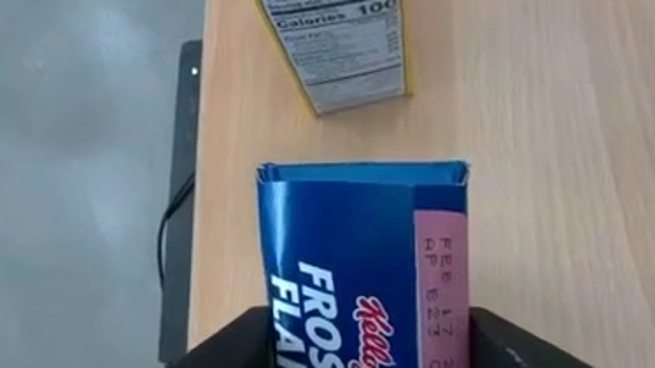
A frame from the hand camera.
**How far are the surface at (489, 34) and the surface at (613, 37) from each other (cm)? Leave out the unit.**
4.6

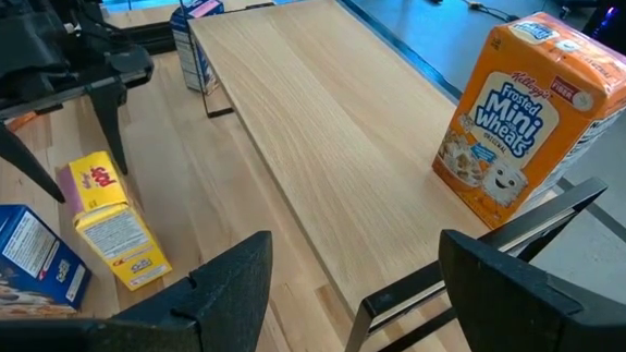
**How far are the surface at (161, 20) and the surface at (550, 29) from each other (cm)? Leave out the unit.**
71.5

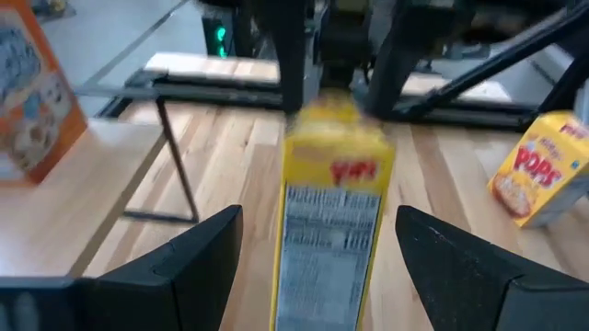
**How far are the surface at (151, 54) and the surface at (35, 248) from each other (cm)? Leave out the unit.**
284.2

